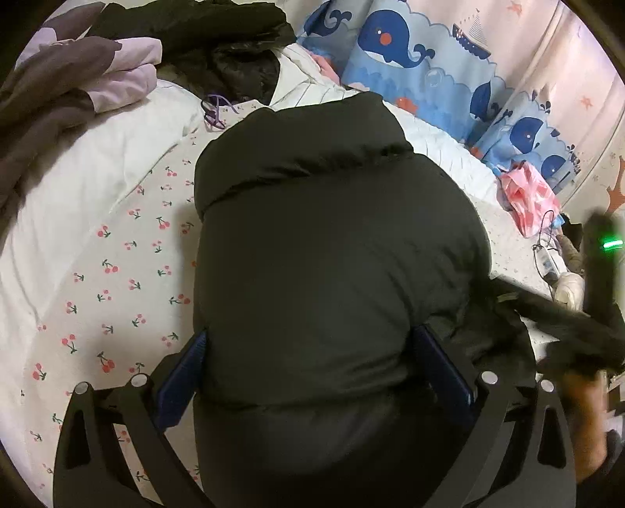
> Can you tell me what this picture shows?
A folded dark puffy garment lies on a bed with a cherry-print sheet, with gripper jaws at its sides, other clothes piled behind it and a whale-patterned curtain in the background.
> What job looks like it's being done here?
Dark padded clothing is being folded or handled on a bed.
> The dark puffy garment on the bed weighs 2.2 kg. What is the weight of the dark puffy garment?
2.2 kg
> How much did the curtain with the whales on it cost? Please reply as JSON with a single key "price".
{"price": "can't tell from the photo"}
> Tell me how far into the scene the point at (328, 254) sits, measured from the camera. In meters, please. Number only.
0.101
